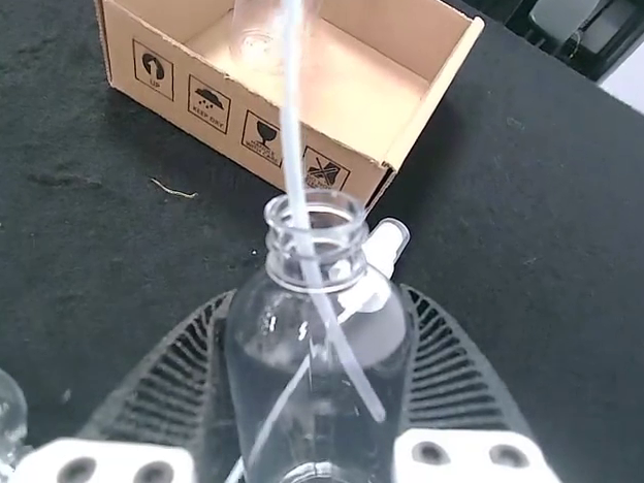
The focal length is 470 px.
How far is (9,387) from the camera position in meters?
0.165

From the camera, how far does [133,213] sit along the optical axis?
21.1cm

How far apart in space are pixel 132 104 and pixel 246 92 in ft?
0.256

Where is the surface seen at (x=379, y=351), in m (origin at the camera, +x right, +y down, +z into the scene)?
(0.013, 0.024, 0.104)

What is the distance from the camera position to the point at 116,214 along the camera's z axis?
0.208 meters

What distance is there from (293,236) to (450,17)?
234 millimetres

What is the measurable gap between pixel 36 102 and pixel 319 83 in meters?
0.151

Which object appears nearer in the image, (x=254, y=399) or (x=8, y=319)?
(x=254, y=399)

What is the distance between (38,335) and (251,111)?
0.406 ft

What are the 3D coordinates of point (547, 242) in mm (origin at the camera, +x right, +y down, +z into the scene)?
(124, 0, 261)

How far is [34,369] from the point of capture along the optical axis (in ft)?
0.557

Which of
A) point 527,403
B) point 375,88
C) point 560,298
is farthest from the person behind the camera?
point 375,88

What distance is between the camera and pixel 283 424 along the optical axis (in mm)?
107

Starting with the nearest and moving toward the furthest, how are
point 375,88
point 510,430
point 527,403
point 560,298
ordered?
point 510,430
point 527,403
point 560,298
point 375,88

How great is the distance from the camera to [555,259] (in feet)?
0.840

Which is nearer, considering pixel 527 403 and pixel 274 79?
pixel 527 403

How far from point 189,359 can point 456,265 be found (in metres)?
0.165

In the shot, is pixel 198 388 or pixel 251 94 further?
pixel 251 94

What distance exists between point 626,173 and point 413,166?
0.152m

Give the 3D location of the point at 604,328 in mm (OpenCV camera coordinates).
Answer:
(143, 44, 241)

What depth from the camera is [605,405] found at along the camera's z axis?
21.9cm

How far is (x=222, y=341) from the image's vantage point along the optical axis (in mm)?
114

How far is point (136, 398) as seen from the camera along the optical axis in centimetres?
9.3
